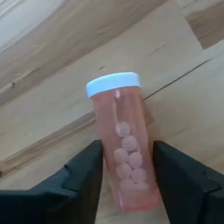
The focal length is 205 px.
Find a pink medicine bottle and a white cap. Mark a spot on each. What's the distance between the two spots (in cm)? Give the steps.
Pink medicine bottle: pixel (125, 139), depth ≈ 8.9 cm
White cap: pixel (112, 84), depth ≈ 8.9 cm
Gap across the image ≈ 2.4 cm
Depth gap = 8.9 - 8.9 = 0.0 cm
Straight-line distance = √(gap across the image² + depth gap²) = √(2.4² + 0.0²) = 2.4 cm
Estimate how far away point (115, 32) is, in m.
0.108
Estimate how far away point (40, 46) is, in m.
0.120
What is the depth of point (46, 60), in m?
0.119
